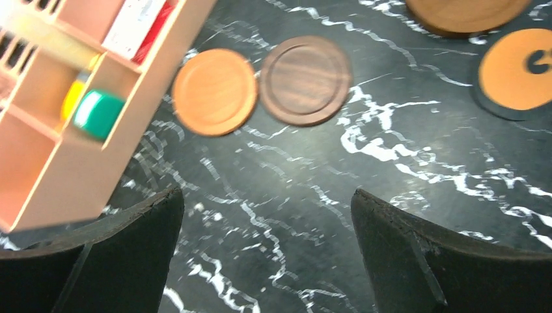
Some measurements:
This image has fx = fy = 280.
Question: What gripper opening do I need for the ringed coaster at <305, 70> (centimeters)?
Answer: about 8.7 centimeters

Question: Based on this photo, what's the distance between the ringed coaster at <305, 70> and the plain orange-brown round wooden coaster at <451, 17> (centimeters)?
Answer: about 13.6 centimeters

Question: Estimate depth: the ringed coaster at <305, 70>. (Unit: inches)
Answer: about 10.7 inches

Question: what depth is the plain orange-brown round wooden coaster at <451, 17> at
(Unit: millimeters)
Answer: about 249 millimeters

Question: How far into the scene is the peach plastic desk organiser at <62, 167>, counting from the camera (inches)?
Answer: about 9.1 inches

